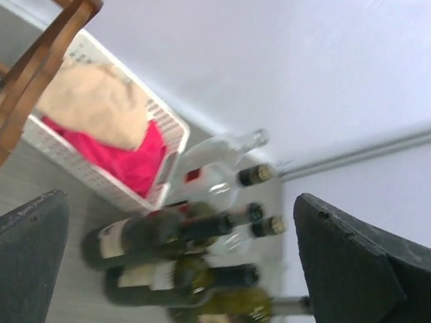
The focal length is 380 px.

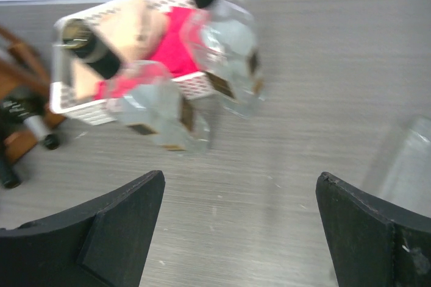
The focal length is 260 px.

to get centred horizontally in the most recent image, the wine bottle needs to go right.
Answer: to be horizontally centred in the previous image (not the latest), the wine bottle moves right.
